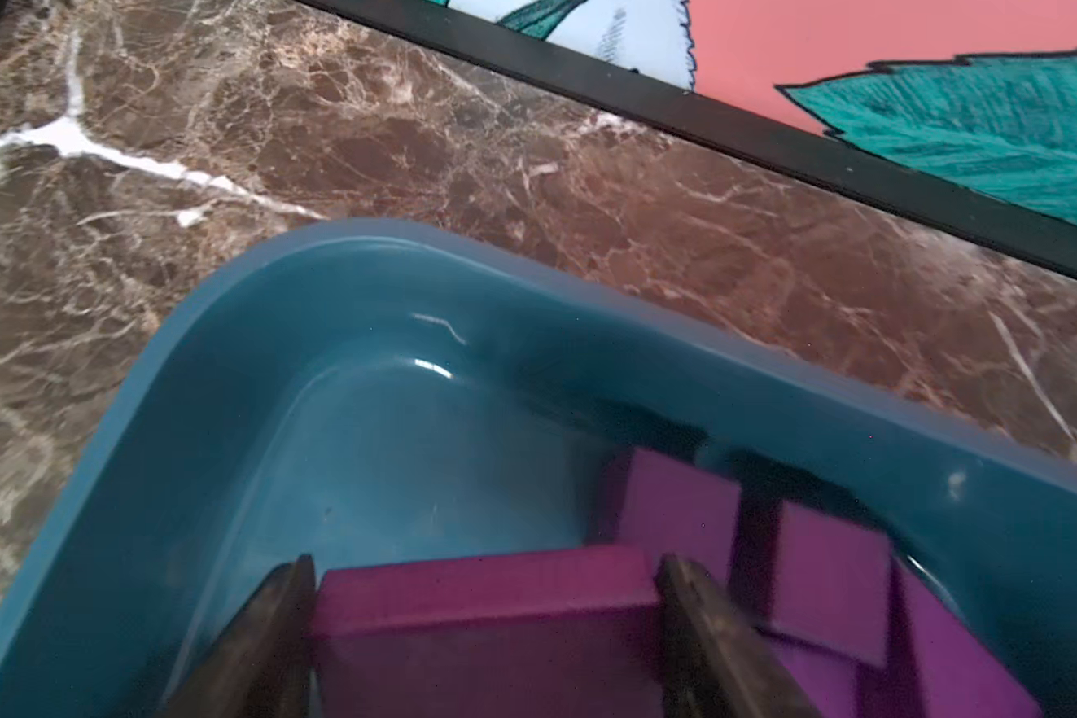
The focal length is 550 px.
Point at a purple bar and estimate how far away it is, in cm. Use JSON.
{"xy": [480, 653], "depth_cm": 8.5}
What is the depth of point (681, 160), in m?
0.208
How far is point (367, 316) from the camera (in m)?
0.157
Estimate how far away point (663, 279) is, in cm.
19.4
